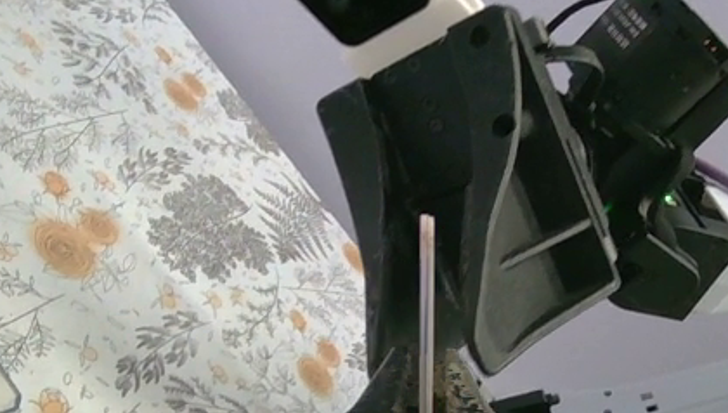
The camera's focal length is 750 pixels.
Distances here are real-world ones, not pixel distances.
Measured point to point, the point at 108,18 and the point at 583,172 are 58.7 centimeters apart.
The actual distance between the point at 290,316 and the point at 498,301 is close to 44.8 centimeters.
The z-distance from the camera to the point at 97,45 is 68.0 centimeters.
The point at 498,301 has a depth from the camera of 20.3 centimeters.
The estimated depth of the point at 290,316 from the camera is 63.5 centimeters.
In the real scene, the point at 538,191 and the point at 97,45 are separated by 53.7 centimeters, point to point.
